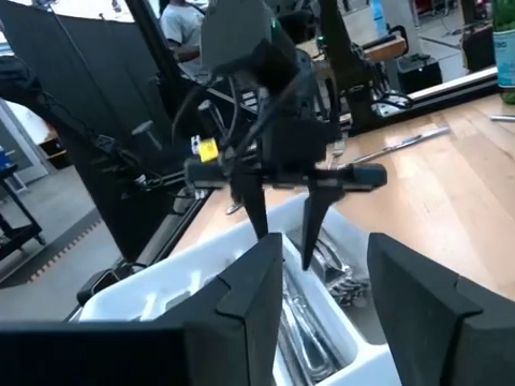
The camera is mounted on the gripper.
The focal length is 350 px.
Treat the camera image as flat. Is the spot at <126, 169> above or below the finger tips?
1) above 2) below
1
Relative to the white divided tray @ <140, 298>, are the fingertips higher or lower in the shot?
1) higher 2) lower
1
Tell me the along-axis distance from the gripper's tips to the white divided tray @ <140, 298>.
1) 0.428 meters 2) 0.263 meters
2
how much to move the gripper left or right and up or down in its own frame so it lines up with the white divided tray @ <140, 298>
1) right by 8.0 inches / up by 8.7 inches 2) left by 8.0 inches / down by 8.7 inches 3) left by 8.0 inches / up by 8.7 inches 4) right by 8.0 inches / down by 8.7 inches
2
